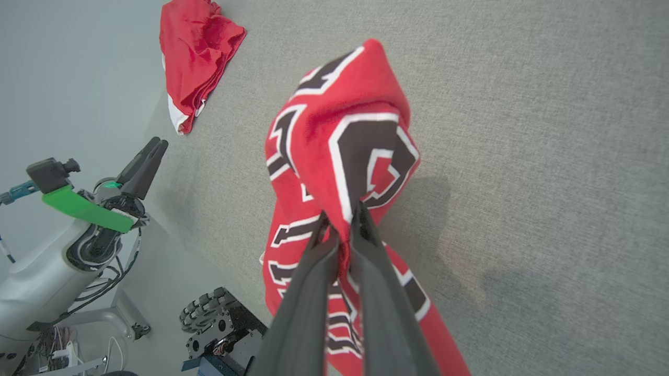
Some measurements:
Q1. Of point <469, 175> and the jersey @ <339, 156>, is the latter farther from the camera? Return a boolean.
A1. false

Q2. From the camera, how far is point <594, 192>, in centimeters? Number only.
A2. 16.1

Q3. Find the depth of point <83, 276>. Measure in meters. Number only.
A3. 0.311

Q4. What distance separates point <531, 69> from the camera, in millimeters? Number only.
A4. 195

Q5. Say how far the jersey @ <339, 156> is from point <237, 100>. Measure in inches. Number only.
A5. 12.2

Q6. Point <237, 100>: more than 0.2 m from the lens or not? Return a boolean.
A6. true

